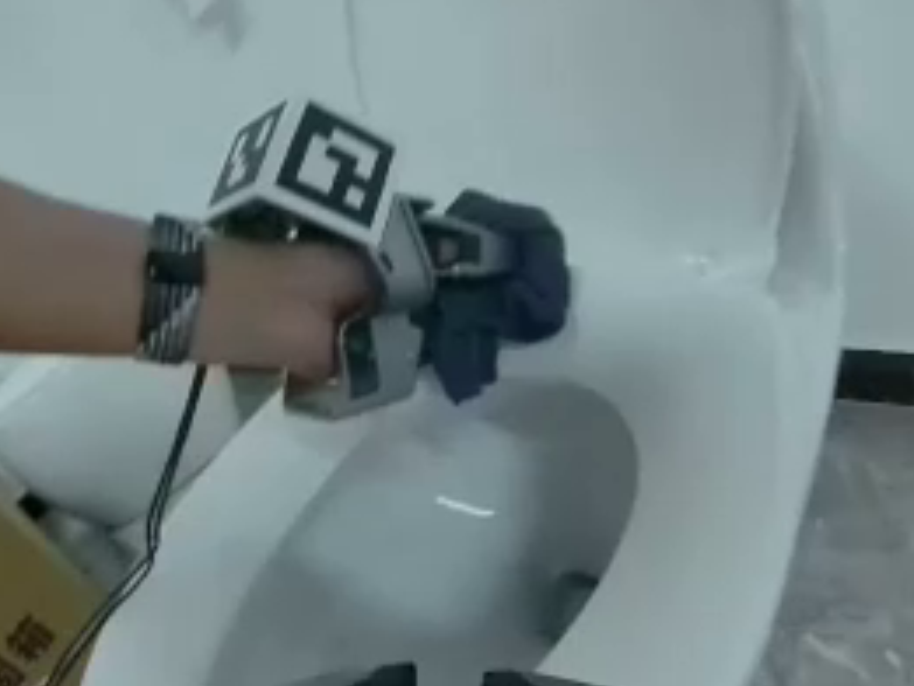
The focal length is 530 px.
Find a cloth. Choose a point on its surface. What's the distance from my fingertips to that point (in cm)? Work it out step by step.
Where the fingertips would meet: at (416, 659), depth ≈ 10.7 cm
Cloth: at (527, 302), depth ≈ 34.1 cm
Forward = object depth − fingertip depth = 34.1 − 10.7 = 23.4 cm
Right of the fingertips ≈ 5.8 cm
Down from the fingertips ≈ -12.4 cm
Distance = √(forward² + right² + down²) = √(23.4² + 5.8² + (-12.4)²) = 27.1 cm
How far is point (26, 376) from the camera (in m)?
1.007
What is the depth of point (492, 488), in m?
0.462
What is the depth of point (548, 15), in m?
0.318
